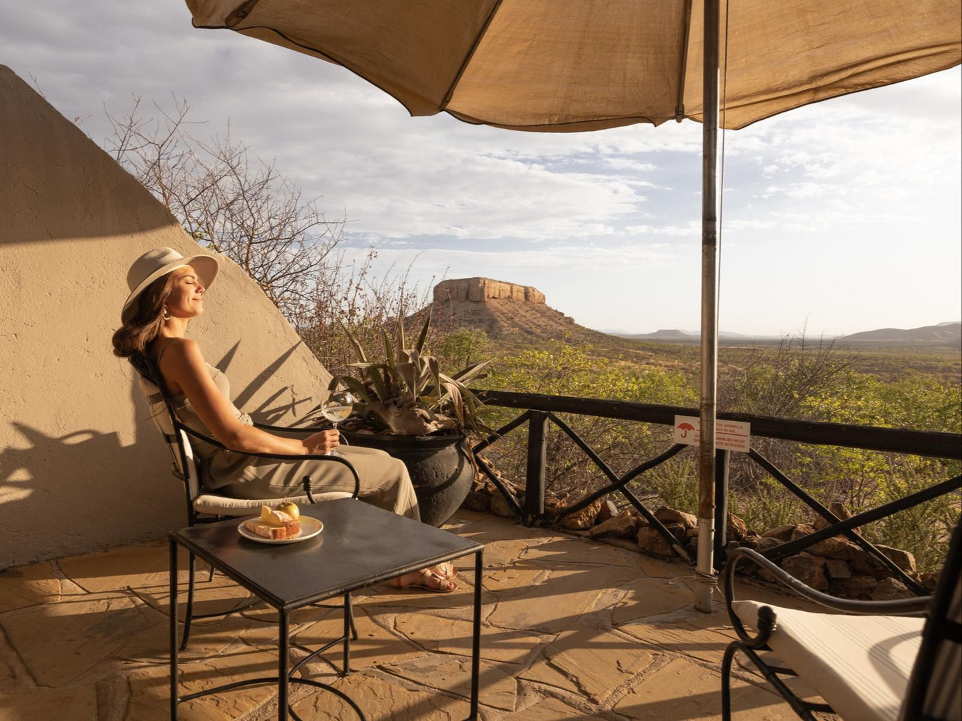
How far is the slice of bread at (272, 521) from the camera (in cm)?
172.0
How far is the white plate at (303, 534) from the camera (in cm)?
176.2
